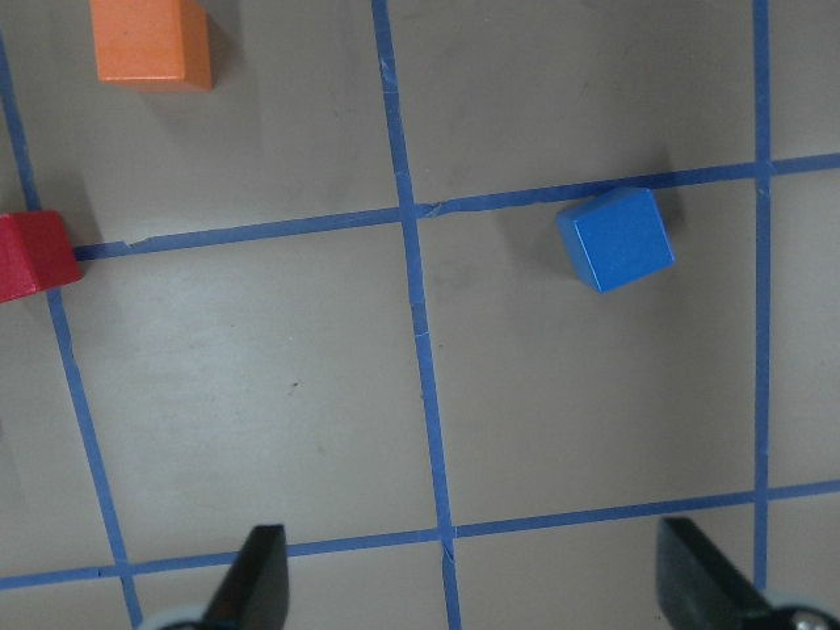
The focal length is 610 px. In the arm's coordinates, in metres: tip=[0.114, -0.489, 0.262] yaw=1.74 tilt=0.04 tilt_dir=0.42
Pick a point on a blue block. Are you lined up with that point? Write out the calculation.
Blue block: at (613, 235)
Where the gripper would land: (436, 339)
Offset right in the image ≈ 0.105 m
Offset up in the image ≈ 0.071 m
Image right, in the arm's axes = (cos(yaw), sin(yaw)) = (cos(1.74), sin(1.74)) = (-0.168, 0.986)
Image up, in the arm's axes = (-sin(yaw), cos(yaw)) = (-0.986, -0.168)
Move = offset right * image right + offset up * image up = 0.105 * (-0.168, 0.986) + 0.071 * (-0.986, -0.168) = (-0.088, 0.092) m
Target = tip + move = (0.114, -0.489) + (-0.088, 0.092) = (0.026, -0.397) m
Distance to move = sqrt((-0.088)^2 + 0.092^2) = 0.127 m
Lined up (within 0.02 m)? 0.127 >= 0.02, so no
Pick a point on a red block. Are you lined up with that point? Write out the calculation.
Red block: at (36, 252)
Where the gripper would land: (436, 339)
Offset right in the image ≈ -0.244 m
Offset up in the image ≈ 0.067 m
Image right, in the arm's axes = (cos(yaw), sin(yaw)) = (cos(1.74), sin(1.74)) = (-0.168, 0.986)
Image up, in the arm's axes = (-sin(yaw), cos(yaw)) = (-0.986, -0.168)
Move = offset right * image right + offset up * image up = -0.244 * (-0.168, 0.986) + 0.067 * (-0.986, -0.168) = (-0.025, -0.252) m
Target = tip + move = (0.114, -0.489) + (-0.025, -0.252) = (0.089, -0.741) m
Distance to move = sqrt((-0.025)^2 + (-0.252)^2) = 0.253 m
Lined up (within 0.02 m)? 0.253 >= 0.02, so no
